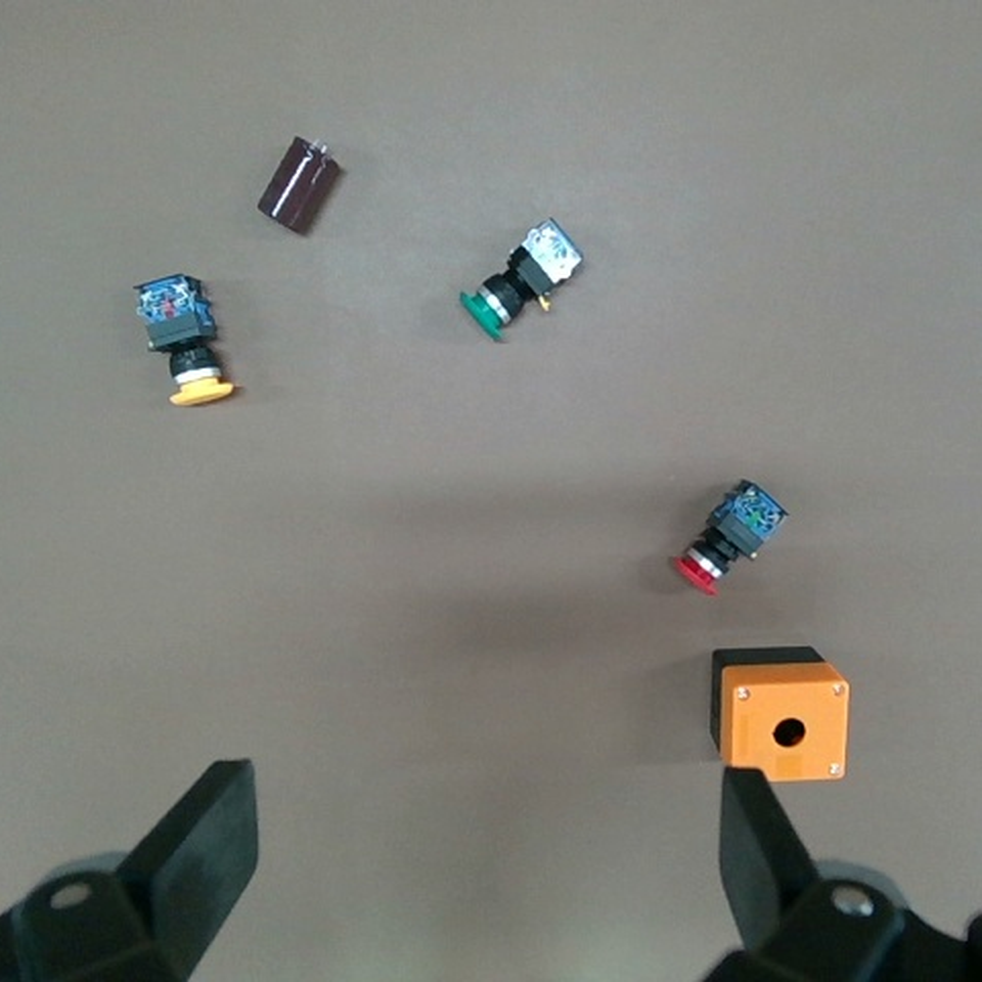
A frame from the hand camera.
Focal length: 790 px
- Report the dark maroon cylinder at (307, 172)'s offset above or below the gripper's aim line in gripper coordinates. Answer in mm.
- In the end effector's frame, the vertical correction needed to align with the dark maroon cylinder at (307, 172) is 220 millimeters up.
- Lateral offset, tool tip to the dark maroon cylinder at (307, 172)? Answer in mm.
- The off-center distance of the dark maroon cylinder at (307, 172) from the gripper centerline is 134 millimeters left.
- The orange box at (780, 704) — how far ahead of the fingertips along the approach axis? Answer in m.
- The approach depth from the fingertips to the orange box at (780, 704) is about 0.344 meters.
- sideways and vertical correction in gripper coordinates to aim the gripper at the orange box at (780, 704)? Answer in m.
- To center the orange box at (780, 704) on the tool axis, the gripper moves 0.168 meters right and 0.120 meters down.
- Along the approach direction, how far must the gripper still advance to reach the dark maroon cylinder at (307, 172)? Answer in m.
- Only counting the approach direction, the dark maroon cylinder at (307, 172) is forward of the fingertip plane by 0.353 meters.
